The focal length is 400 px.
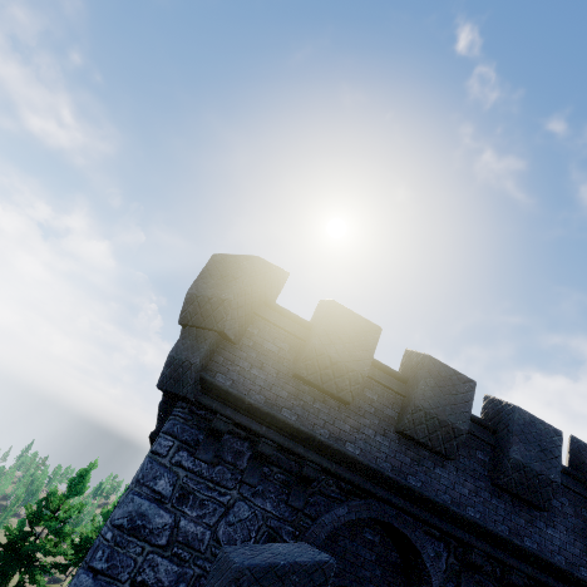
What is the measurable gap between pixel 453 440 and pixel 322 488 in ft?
9.62

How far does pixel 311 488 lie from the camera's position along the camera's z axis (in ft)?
26.9

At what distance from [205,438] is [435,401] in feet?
15.9

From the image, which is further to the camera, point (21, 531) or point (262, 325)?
point (21, 531)

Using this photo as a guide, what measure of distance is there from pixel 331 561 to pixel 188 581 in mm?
3137

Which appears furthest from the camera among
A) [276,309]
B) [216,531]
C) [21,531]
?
[21,531]

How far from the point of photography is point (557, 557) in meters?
8.71

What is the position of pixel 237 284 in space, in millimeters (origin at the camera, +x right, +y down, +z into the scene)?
(-1140, -146, 8259)

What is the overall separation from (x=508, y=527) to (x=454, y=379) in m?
3.25

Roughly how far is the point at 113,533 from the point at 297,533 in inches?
129

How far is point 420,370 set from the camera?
8.94 metres

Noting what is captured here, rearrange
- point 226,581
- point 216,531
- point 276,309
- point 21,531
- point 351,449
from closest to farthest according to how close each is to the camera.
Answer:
point 226,581
point 216,531
point 351,449
point 276,309
point 21,531

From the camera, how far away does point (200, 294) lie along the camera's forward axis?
28.2 ft

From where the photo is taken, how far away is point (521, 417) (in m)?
9.17

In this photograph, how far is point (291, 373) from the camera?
27.8 feet

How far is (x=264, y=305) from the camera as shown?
8.91 metres

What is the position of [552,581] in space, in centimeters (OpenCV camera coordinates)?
(549, 615, 856)

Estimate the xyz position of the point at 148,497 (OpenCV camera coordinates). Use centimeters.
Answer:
(-257, 366, 734)

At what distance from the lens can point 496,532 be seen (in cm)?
844

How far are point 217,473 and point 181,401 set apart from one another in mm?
1559

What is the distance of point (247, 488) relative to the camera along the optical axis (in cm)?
786

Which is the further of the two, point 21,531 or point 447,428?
point 21,531

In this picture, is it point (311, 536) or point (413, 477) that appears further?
point (413, 477)
